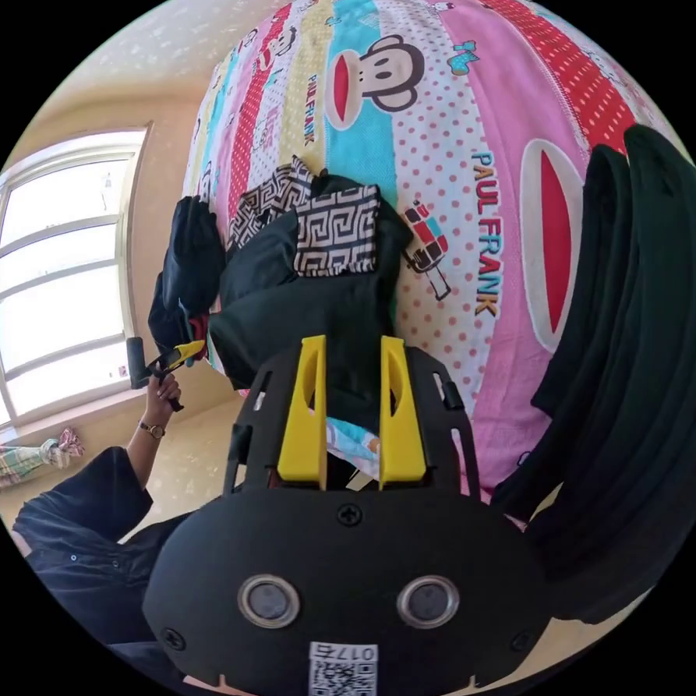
* **the surface at (489, 183) distance from the surface at (221, 382):** 80.3 inches
* **direct distance the surface at (433, 513)–the surface at (471, 249):** 9.2 inches
* **spatial distance the surface at (516, 237) to the surface at (496, 179):** 2.6 inches
